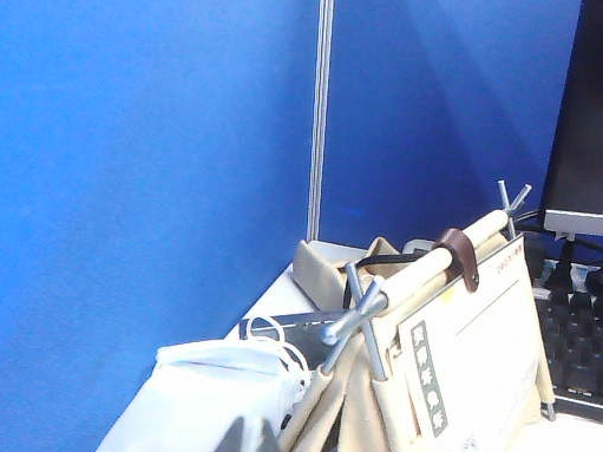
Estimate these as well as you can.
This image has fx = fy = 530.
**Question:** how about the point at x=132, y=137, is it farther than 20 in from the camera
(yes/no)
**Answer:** No

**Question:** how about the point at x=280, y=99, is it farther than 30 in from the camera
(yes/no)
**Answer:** No

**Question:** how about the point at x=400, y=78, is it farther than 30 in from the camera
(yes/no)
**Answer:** No

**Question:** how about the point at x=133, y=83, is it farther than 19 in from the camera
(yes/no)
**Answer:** No

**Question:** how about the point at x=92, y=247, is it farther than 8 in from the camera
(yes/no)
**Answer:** Yes

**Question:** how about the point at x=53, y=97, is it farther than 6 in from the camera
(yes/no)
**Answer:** Yes

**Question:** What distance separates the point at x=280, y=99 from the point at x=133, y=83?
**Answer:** From the point at x=280, y=99 to the point at x=133, y=83 it is 9.3 in.

